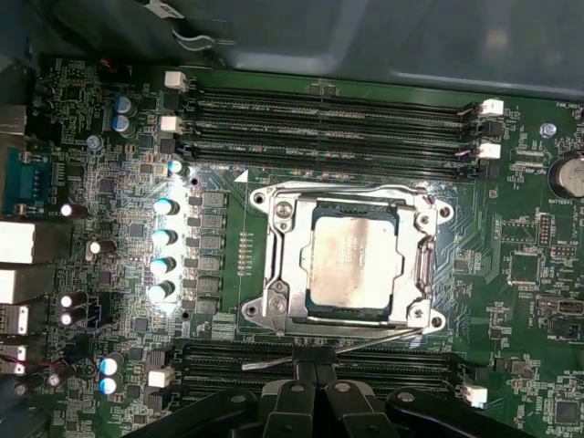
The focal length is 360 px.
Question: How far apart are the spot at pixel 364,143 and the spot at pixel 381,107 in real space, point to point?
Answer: I get 0.8 inches.

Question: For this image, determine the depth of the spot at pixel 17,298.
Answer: The spot at pixel 17,298 sits about 6.0 inches away.

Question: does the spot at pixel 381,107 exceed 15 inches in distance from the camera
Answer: No

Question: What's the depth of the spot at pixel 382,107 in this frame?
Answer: Approximately 7.1 inches.

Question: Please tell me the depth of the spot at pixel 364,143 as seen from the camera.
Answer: 7.1 inches, roughly.

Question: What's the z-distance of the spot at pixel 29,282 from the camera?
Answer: About 6.2 inches.

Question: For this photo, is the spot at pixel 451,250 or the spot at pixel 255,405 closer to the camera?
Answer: The spot at pixel 255,405 sits closer.

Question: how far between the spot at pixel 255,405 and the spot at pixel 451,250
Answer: It's about 5.1 inches.

